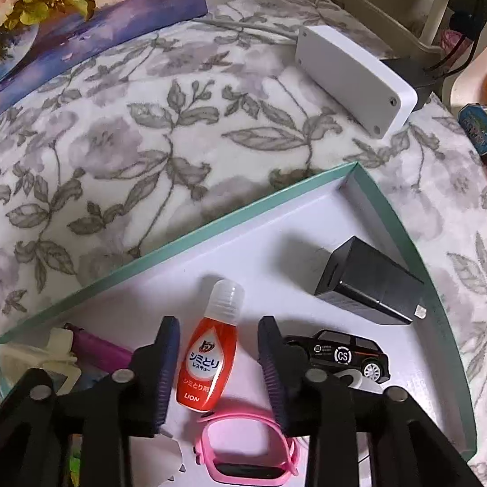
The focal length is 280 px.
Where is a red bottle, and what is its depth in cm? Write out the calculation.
Pixel: (206, 367)
Endpoints: (191, 337), (235, 353)
Size in the image = √((235 − 191)² + (353 − 337)²) = 47 px
Actual size ≈ 2.5 cm
Depth = focal length × actual size ÷ size in the image = 280 × 2.5 ÷ 47 = 14.9 cm
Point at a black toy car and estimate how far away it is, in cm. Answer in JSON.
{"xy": [333, 351], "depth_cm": 12.5}
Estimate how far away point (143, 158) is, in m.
0.203
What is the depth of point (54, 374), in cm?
13.4
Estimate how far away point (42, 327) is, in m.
0.167
